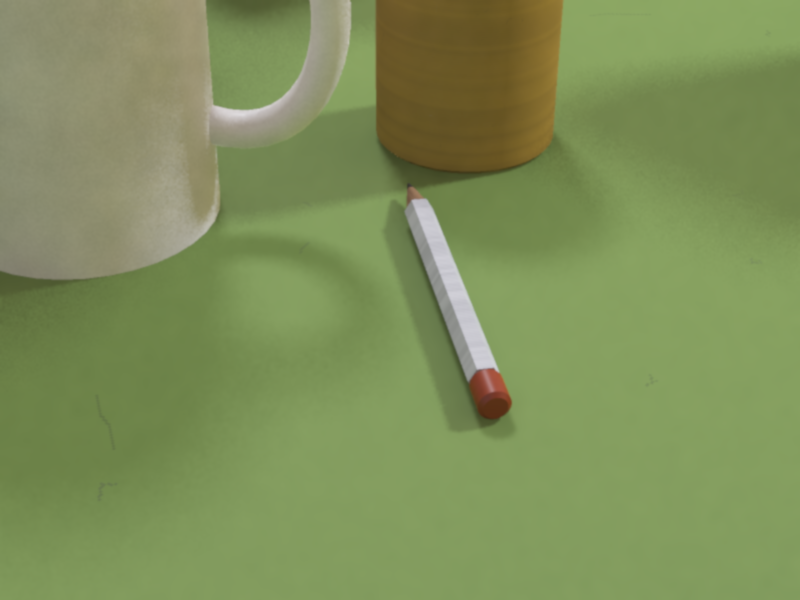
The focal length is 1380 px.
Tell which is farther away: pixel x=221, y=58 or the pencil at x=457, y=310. pixel x=221, y=58
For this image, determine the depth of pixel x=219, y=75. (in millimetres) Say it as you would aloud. four hundred forty-nine millimetres
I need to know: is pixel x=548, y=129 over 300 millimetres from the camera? yes
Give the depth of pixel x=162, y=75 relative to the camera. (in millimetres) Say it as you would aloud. three hundred thirty-one millimetres
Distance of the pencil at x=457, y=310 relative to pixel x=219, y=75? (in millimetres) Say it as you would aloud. one hundred sixty-two millimetres
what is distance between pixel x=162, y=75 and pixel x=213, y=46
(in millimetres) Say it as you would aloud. one hundred forty-one millimetres
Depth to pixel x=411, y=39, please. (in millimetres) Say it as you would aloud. three hundred seventy-six millimetres
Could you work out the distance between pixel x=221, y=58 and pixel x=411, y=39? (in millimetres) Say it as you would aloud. one hundred five millimetres
